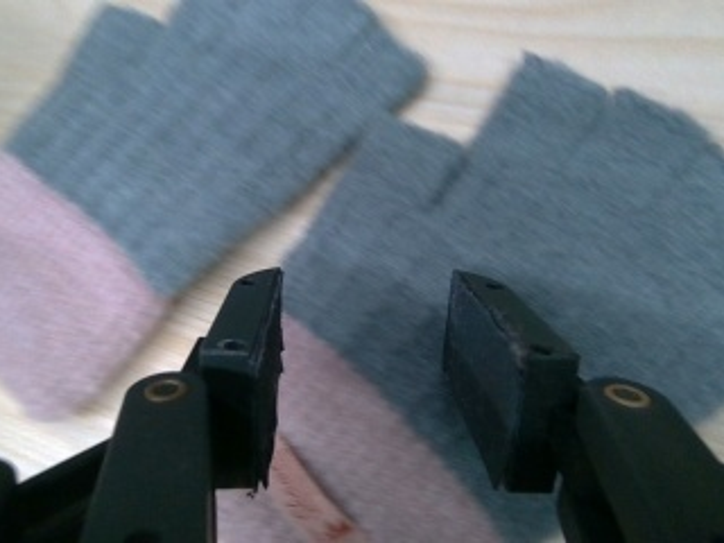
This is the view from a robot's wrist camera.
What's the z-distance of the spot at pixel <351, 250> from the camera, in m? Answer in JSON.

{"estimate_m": 0.132}

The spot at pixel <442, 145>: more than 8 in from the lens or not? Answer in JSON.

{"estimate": false}

